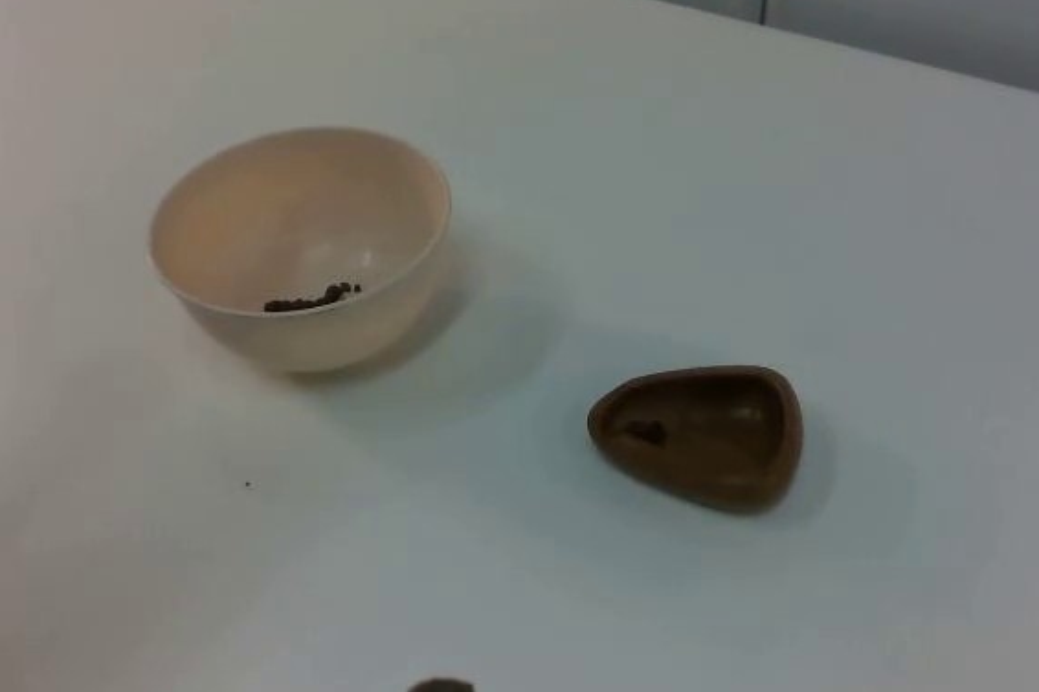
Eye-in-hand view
For the bowl near (294, 213), the width is 0.137 m.
Measured from the camera, the bowl near (294, 213) is 0.604 m away.
